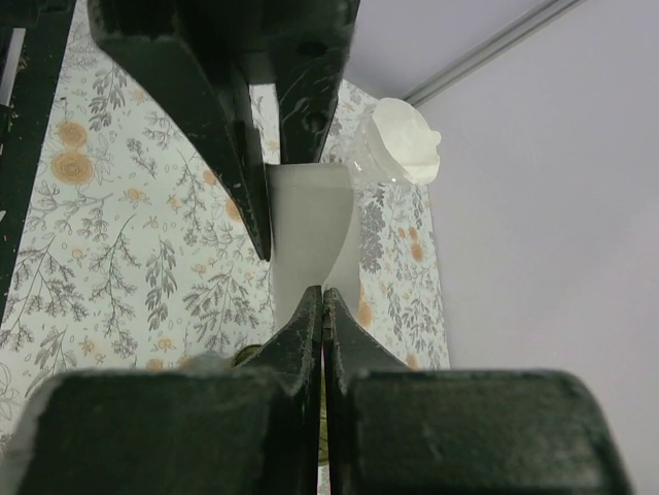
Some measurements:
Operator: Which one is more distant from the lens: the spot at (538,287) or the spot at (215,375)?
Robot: The spot at (538,287), by depth.
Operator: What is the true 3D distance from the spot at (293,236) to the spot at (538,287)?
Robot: Around 660 mm.
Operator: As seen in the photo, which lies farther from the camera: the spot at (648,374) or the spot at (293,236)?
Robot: The spot at (648,374) is farther.
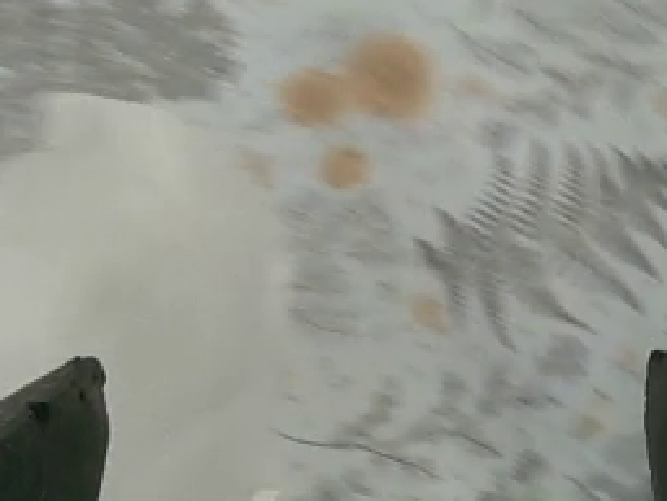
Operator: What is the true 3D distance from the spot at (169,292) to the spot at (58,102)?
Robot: Around 106 mm.
